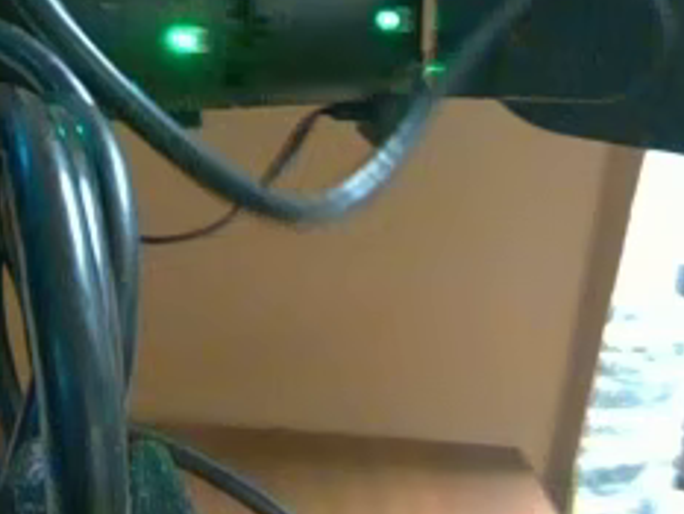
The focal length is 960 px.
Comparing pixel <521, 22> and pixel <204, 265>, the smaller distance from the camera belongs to pixel <521, 22>.
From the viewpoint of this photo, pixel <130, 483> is 3.1 in away.
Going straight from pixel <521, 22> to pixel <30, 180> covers 8.3 in.
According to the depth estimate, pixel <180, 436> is 35.1 in from the camera.
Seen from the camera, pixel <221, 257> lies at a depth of 33.5 in.
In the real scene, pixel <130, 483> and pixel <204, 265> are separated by 30.8 in, point to point.
